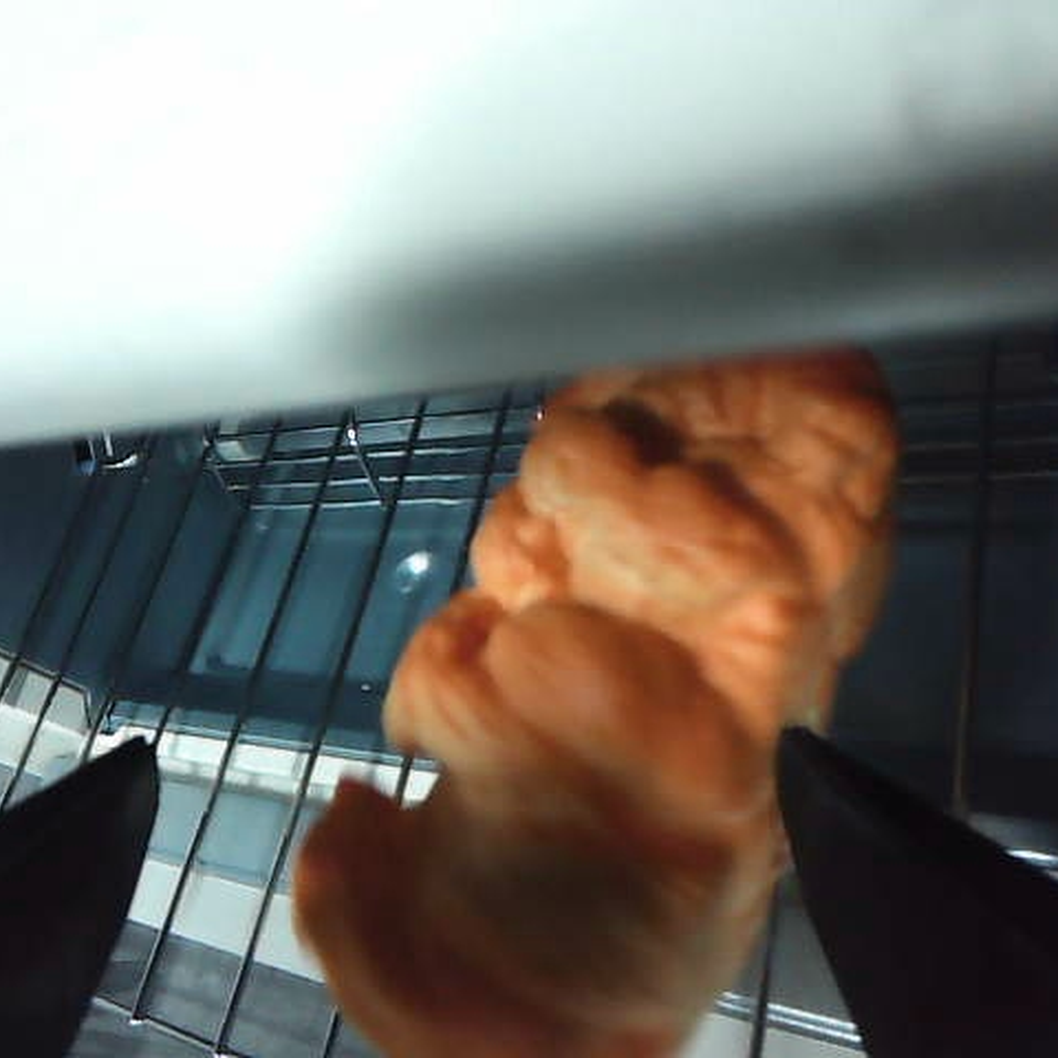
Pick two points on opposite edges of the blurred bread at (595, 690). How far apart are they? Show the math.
True size: about 4.8 cm
Edges: (440, 609), (773, 784)
Size in pixels = sqrt((773 - 440)^2 + (784 - 609)^2) = 376 px
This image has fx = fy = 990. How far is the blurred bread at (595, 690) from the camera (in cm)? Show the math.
Distance from the camera = focal length * true size / size in pixels = 990 * 4.8 / 376 = 12.6 cm
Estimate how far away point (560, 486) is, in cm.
13.0
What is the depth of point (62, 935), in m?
0.099
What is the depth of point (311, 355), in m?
0.064
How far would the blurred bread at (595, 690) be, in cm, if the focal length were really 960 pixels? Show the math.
Distance from the camera = focal length * true size / size in pixels = 960 * 4.8 / 376 = 12.3 cm
